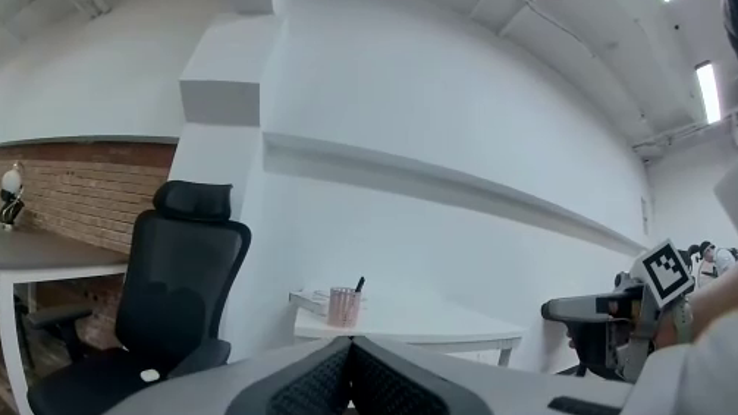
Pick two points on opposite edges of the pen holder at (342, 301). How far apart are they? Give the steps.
Physical size ≈ 10.1 cm
Edge pixels: (341, 325), (346, 287)
Apparent size = √((346 − 341)² + (325 − 287)²) = 38 px
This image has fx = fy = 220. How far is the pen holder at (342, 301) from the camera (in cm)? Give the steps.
Distance from the camera = focal length × physical size / apparent size = 220 × 10.1 / 38 = 58.5 cm
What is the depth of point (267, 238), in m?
1.094
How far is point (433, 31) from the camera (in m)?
1.303
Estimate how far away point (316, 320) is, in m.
0.584
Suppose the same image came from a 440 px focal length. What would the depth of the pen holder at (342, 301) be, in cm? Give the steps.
Distance from the camera = focal length × physical size / apparent size = 440 × 10.1 / 38 = 116.9 cm
